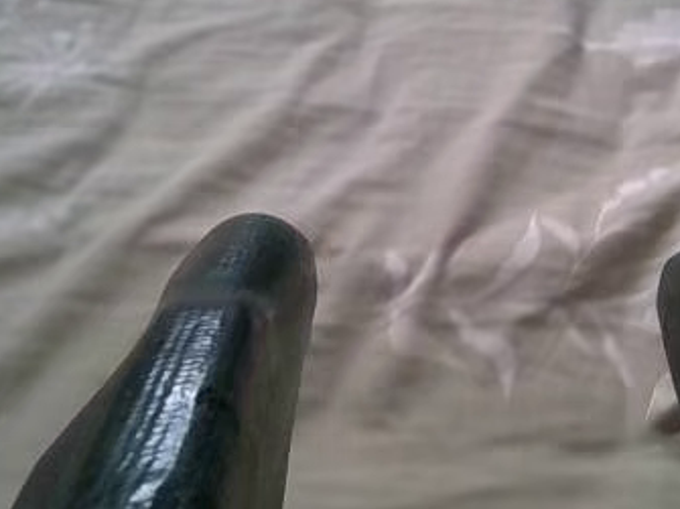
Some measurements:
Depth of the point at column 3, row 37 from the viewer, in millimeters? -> Estimated at 522 mm.
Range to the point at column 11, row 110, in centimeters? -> 48.4 cm, roughly.
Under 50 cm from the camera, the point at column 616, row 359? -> Yes.
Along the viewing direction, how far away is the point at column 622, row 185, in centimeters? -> Estimated at 42.8 cm.
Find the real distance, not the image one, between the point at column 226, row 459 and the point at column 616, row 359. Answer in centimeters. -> It's about 33.9 cm.
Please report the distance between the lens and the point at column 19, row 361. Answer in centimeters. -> Roughly 39.0 cm from the viewpoint.
